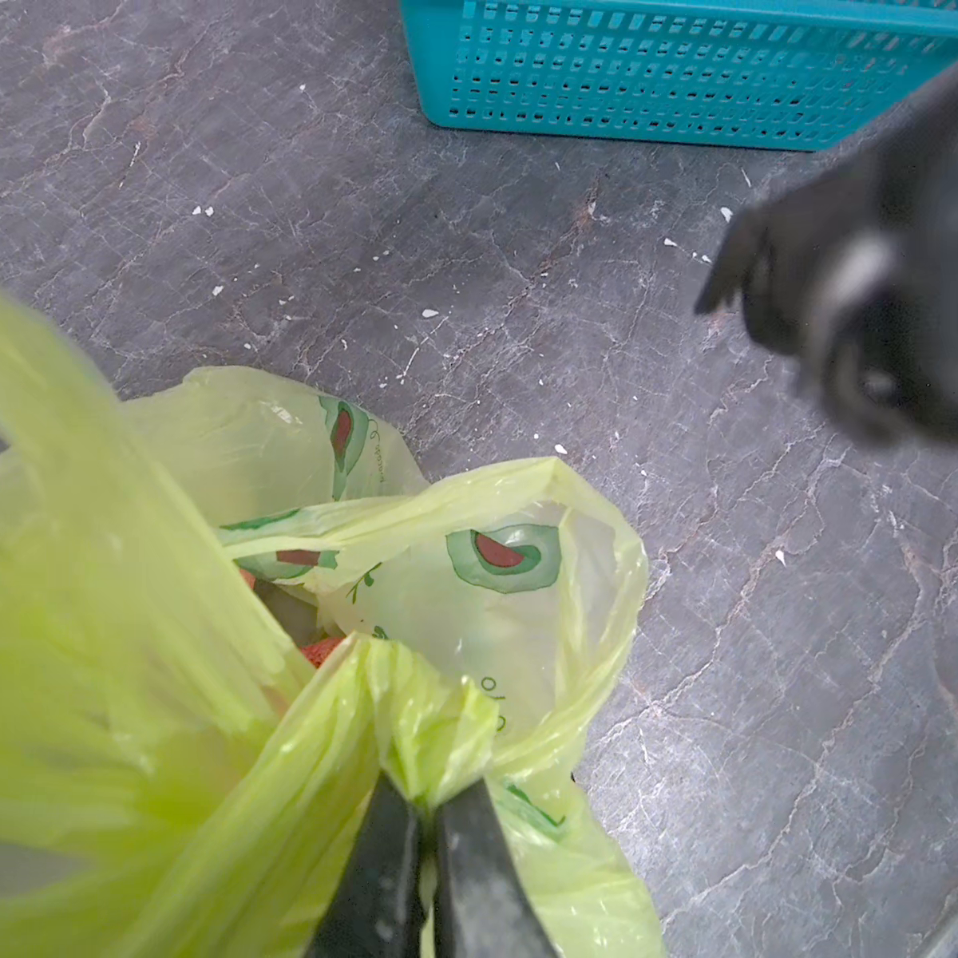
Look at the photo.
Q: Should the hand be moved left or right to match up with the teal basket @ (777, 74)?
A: Hmm, right.
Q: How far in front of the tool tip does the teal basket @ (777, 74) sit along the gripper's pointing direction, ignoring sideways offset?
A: The teal basket @ (777, 74): 29.4 cm.
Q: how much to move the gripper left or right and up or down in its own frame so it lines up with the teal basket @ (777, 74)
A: Move 19.6 cm right and 13.3 cm up.
